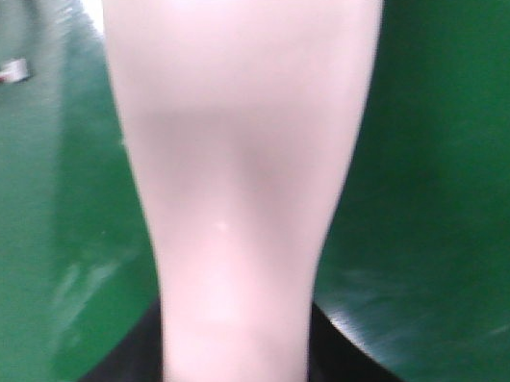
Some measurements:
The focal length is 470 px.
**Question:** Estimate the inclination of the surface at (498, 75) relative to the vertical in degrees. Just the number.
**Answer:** 90

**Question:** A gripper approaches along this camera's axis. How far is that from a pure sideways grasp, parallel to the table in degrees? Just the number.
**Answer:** 72

